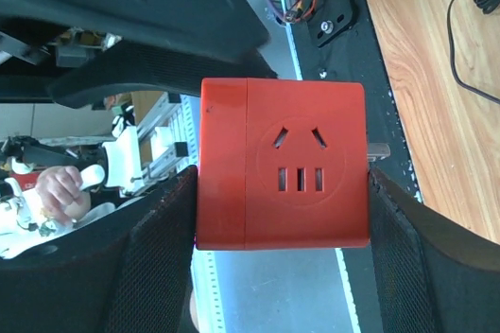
**I'd like to know the width of the red cube adapter at (x=284, y=187).
[A] 1.5 cm
[B] 2.8 cm
[C] 5.5 cm**
C

**Can you tell how far the red cube adapter at (x=284, y=187) is from the camera?
[A] 7.2 cm
[B] 13.1 cm**
B

